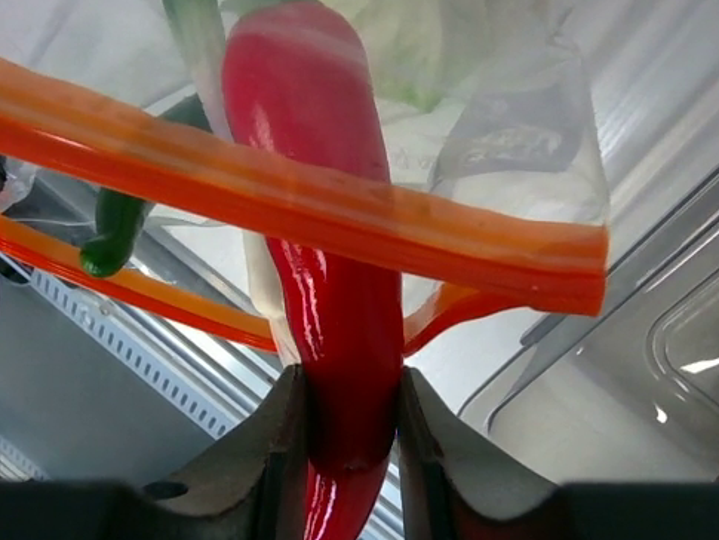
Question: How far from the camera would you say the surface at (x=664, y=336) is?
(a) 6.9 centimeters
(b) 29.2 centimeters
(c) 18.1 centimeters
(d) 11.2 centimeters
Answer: (b)

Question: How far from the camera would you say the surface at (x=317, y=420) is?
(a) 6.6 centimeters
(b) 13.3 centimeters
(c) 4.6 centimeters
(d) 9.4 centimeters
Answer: (b)

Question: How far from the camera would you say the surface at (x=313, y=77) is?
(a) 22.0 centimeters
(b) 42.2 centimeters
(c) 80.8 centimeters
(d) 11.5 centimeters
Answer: (d)

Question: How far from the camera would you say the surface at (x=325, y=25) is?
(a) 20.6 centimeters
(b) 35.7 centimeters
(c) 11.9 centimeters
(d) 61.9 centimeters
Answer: (c)

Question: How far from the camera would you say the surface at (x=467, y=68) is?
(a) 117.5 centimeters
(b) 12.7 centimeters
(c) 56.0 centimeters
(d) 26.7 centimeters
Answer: (d)

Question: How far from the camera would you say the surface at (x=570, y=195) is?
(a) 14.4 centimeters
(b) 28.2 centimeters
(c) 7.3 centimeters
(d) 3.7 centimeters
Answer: (b)

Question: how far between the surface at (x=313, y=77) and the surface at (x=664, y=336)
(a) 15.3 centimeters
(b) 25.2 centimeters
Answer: (b)

